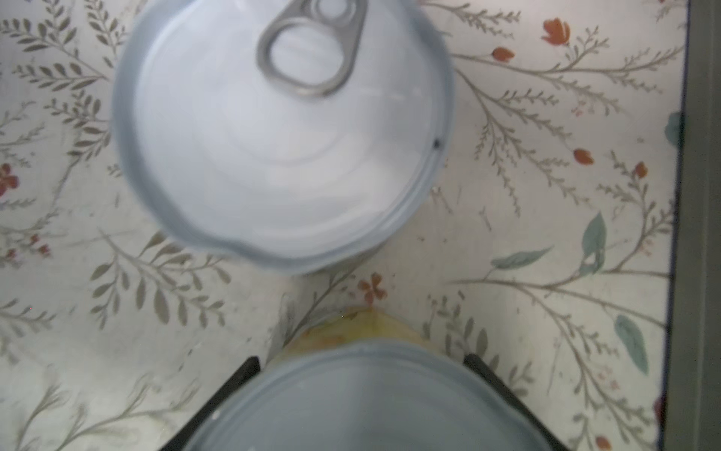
Checking: how far is point (x=583, y=232) from my camera right now? (in m)
0.115 m
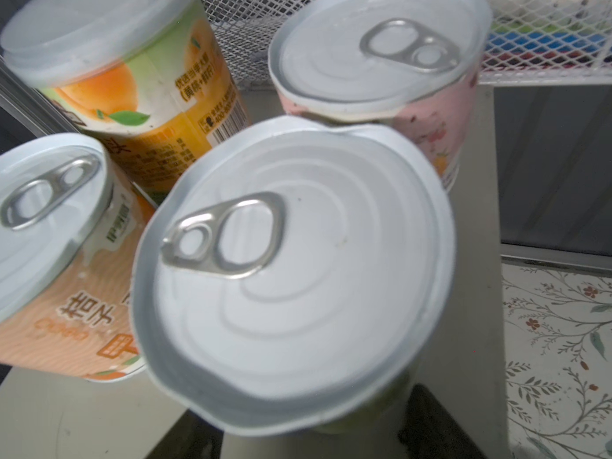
Checking: how far is point (x=350, y=266) from my camera right now? (in m)
0.063 m
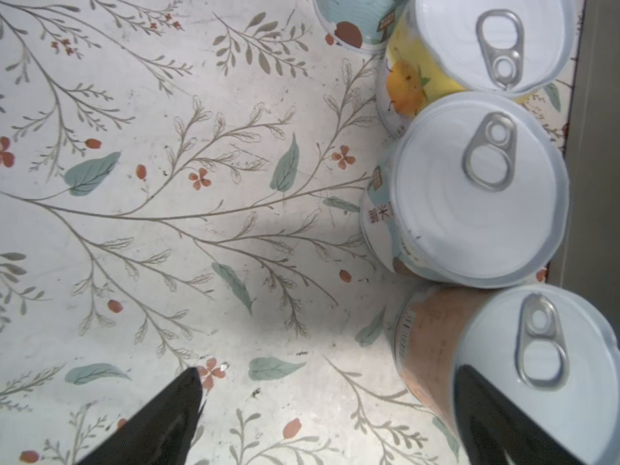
Checking: how far is point (x=98, y=281) from my camera right now? (in m)
0.152 m
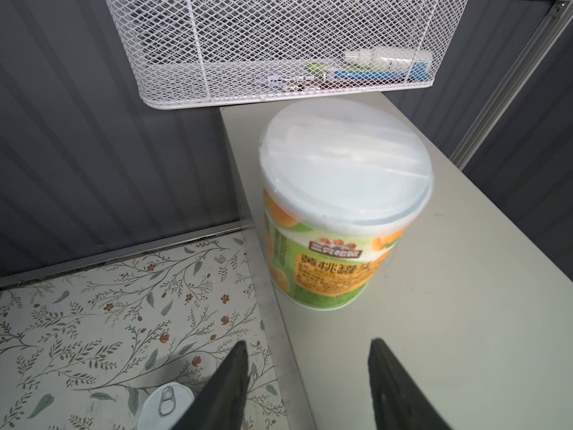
Checking: how far is point (x=335, y=274) from my camera right now? (in m)
0.111 m
